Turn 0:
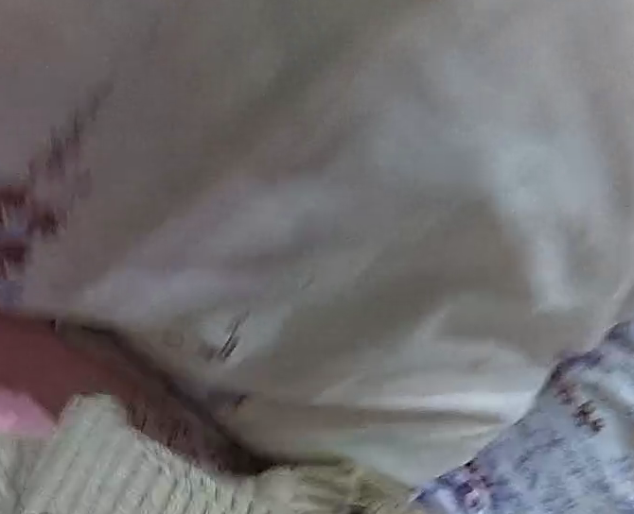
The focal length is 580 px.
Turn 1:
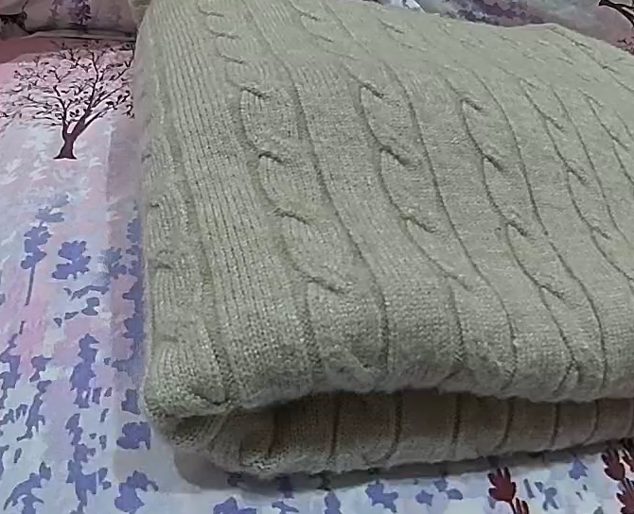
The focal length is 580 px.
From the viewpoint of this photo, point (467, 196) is 13.2 cm away.
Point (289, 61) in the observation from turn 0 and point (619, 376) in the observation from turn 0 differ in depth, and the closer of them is point (289, 61) in the observation from turn 0.
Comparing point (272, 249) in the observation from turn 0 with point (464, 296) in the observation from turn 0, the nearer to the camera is point (272, 249) in the observation from turn 0.
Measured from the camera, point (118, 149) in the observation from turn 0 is 11.2 cm away.
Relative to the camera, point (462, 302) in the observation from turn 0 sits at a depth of 16.0 cm.
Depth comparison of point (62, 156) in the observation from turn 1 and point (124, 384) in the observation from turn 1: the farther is point (62, 156) in the observation from turn 1.
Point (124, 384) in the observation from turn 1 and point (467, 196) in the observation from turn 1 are 8.9 cm apart.
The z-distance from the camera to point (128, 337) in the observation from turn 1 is 13.2 cm.
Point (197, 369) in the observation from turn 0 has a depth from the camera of 16.7 cm.
